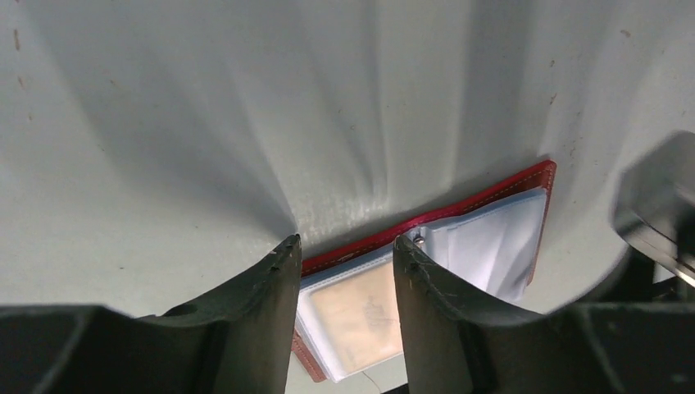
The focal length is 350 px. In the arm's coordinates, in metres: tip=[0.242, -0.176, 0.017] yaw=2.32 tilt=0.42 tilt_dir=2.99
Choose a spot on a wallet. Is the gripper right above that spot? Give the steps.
Wallet: at (479, 234)
Spot straight below the gripper: (339, 228)
Offset right in the image ≈ 0.071 m
Offset up in the image ≈ -0.017 m
Image right, in the arm's axes = (cos(yaw), sin(yaw)) = (cos(2.32), sin(2.32)) = (-0.681, 0.732)
Image up, in the arm's axes = (-sin(yaw), cos(yaw)) = (-0.732, -0.681)
Move = offset right × image right + offset up × image up = 0.071 × (-0.681, 0.732) + (-0.017) × (-0.732, -0.681) = (-0.036, 0.064) m
Goal = tip + move = (0.242, -0.176) + (-0.036, 0.064) = (0.206, -0.112) m
Length of the move = √((-0.036)² + 0.064²) = 0.073 m
Lined up (within 0.02 m)? 0.073 ≥ 0.02, so no
